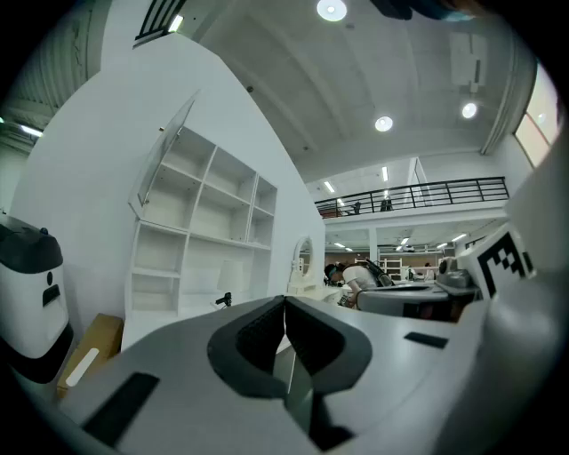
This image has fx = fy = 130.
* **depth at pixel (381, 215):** 348 cm.
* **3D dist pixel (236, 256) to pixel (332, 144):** 529 cm.
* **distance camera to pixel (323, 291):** 182 cm.
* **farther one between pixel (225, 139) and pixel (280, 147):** Pixel (280, 147).
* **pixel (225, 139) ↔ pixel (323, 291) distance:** 224 cm.
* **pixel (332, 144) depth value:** 444 cm.
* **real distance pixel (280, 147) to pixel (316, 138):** 349 cm.
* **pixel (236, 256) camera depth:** 113 cm.
